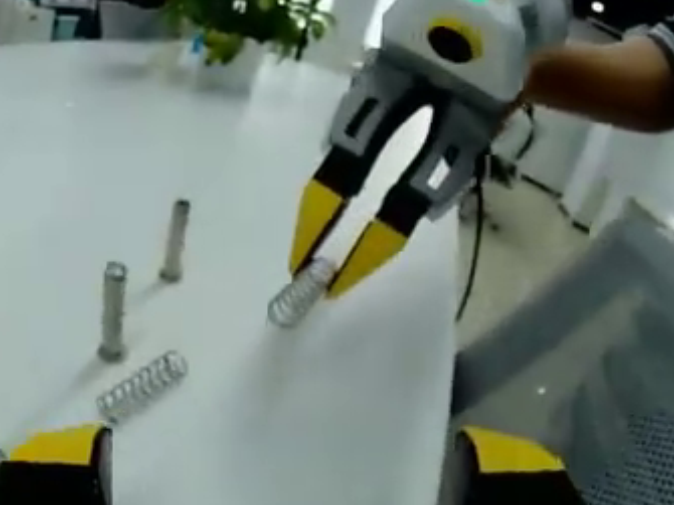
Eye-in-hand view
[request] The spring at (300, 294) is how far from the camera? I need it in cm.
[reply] 20.7 centimeters.
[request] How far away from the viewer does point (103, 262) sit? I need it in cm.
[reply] 26.5 centimeters.
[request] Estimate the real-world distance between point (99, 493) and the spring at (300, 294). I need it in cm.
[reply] 14.3 centimeters.
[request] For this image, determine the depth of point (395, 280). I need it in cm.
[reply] 37.8 centimeters.
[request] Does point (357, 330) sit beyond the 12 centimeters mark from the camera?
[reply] Yes.
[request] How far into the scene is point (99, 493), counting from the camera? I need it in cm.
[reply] 7.3 centimeters.
